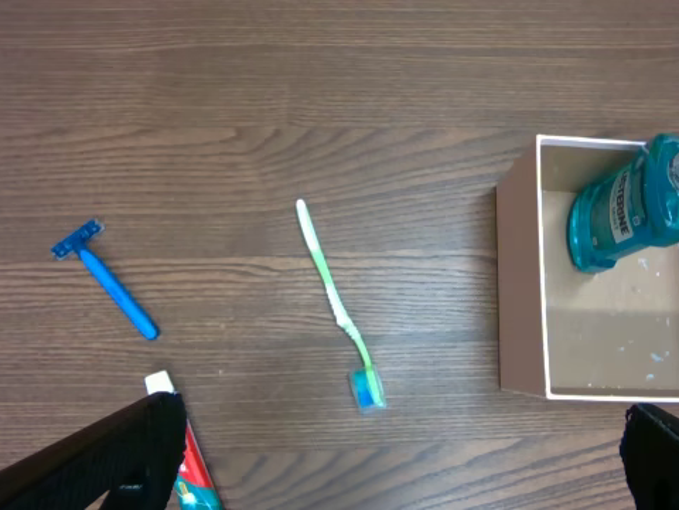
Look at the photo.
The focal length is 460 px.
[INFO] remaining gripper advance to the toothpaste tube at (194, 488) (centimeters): 15.6
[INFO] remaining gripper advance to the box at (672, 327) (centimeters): 27.5
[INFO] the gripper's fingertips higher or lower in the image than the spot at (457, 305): lower
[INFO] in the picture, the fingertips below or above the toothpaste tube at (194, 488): above
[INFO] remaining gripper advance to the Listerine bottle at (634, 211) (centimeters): 22.5
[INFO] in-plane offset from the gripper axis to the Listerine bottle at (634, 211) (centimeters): 16.0 to the right, then 3.9 down
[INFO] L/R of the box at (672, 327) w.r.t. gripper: right
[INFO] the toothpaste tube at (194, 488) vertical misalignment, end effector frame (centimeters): 23.0 down
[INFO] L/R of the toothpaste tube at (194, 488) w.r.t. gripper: left
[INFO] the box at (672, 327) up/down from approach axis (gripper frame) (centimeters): 16.9 down
